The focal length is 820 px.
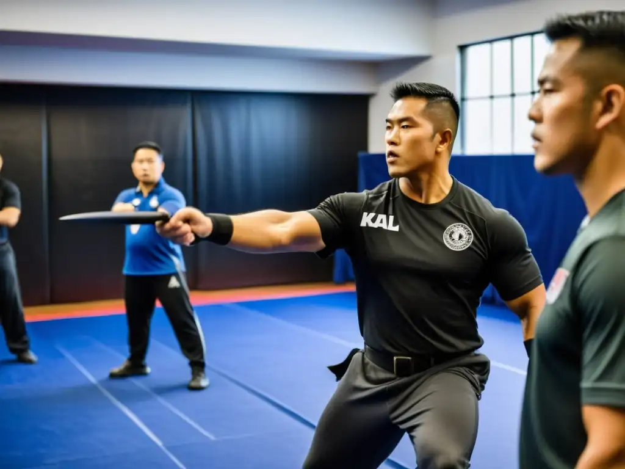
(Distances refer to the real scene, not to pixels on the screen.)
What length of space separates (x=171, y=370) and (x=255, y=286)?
4.58 m

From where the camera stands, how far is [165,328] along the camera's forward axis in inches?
327

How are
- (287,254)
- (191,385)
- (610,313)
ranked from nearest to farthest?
(610,313)
(191,385)
(287,254)

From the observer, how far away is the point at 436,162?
3193mm

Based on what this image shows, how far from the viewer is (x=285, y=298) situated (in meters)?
10.1

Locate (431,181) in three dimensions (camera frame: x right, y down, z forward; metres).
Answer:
(0.46, -0.21, 3.17)

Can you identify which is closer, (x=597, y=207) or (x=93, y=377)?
(x=597, y=207)

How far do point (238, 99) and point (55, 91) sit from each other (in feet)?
7.63

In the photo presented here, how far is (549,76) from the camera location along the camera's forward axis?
4.90ft

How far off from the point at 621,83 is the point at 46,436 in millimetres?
4324

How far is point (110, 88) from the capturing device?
9852 millimetres

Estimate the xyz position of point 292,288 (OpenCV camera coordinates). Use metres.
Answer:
(-0.28, 0.73, 11.00)

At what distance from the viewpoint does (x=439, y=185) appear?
3.17 metres

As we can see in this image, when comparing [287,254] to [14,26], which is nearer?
[14,26]

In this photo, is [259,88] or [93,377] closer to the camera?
[93,377]

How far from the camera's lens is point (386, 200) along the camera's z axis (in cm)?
321

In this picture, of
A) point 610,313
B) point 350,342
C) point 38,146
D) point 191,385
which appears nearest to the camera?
point 610,313

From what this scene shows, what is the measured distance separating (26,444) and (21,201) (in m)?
5.27

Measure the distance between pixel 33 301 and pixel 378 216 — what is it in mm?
7553

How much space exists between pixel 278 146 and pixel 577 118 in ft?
31.5

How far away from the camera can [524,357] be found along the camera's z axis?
271 inches

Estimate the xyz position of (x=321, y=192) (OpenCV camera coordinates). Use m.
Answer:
(0.12, -0.58, 11.30)

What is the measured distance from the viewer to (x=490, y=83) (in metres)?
9.95
